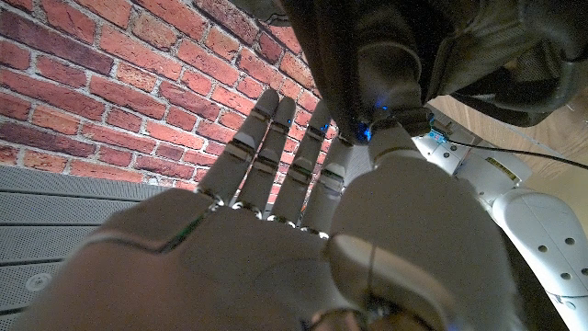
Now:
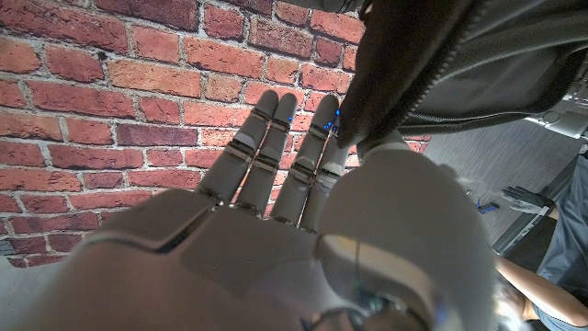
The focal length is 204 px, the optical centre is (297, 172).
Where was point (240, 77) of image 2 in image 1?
[176, 30]
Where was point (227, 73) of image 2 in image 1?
[163, 20]
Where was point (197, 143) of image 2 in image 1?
[109, 74]
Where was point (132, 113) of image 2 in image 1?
[29, 6]
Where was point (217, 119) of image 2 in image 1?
[140, 59]
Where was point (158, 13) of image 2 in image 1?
out of view
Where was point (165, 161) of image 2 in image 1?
[62, 77]
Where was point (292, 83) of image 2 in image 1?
[229, 60]
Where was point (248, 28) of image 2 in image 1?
out of view
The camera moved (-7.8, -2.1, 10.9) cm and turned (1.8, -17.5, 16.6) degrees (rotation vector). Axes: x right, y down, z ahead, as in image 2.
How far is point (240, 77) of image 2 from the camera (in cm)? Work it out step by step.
In image 1: (176, 30)
Lens distortion: small, but non-square pixels can throw off triangulation
Estimated depth ~ 55.1 cm
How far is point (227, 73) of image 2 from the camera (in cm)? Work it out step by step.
In image 1: (163, 20)
Lens distortion: small, but non-square pixels can throw off triangulation
Estimated depth ~ 53.6 cm
